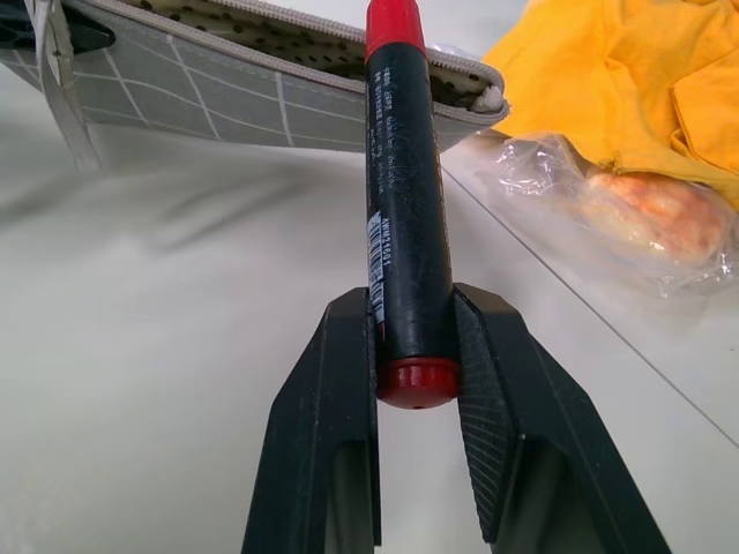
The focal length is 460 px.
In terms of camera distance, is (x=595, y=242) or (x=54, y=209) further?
(x=595, y=242)

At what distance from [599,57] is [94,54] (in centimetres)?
32.5

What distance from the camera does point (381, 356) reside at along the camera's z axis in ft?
0.283

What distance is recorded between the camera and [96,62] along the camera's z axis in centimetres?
17.5

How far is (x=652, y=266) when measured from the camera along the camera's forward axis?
0.282 m

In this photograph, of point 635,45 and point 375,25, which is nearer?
point 375,25

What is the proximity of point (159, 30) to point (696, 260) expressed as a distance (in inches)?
12.11

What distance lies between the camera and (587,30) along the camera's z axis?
12.99 inches

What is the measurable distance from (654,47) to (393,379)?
0.354m

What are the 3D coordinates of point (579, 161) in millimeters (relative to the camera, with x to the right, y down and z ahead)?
(141, -76, 299)

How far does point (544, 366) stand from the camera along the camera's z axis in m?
0.067

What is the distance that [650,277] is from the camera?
28.6cm

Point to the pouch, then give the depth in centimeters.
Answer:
(267, 81), 16.3 centimeters

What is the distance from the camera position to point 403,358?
8.3 cm

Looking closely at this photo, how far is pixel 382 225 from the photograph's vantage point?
0.331ft

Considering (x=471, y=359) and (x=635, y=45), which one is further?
(x=635, y=45)

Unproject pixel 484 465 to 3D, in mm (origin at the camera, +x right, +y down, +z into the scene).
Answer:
(18, 29, 69)

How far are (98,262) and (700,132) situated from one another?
1.214ft
